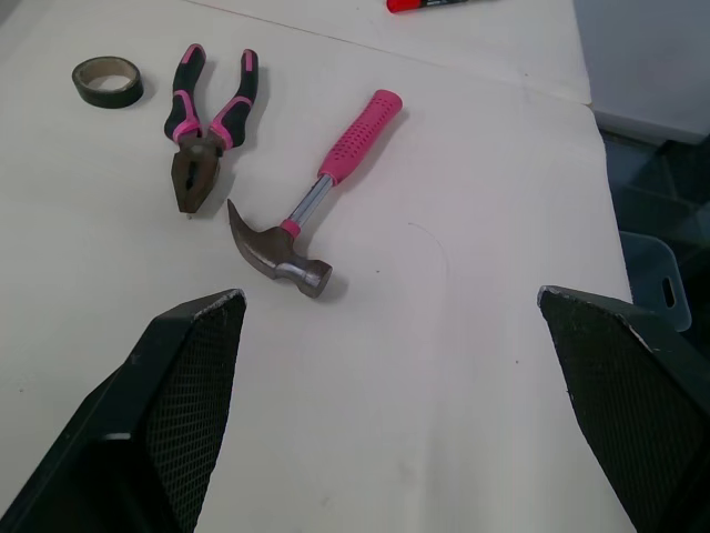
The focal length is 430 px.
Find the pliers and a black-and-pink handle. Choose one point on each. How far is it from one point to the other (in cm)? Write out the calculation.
Pliers: pixel (195, 163), depth ≈ 25.8 cm
Black-and-pink handle: pixel (348, 152), depth ≈ 28.0 cm
Offset in the image plane ≈ 9.2 cm
Depth offset = 28.0 − 25.8 = 2.2 cm
Distance = √(offset in the image plane² + depth offset²) = √(9.2² + 2.2²) = 9.5 cm
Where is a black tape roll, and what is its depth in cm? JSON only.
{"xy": [97, 67], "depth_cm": 29.8}
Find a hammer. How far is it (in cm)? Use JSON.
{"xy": [267, 250], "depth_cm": 23.5}
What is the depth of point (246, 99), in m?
0.29
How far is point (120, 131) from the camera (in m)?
0.28
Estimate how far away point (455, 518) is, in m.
0.19
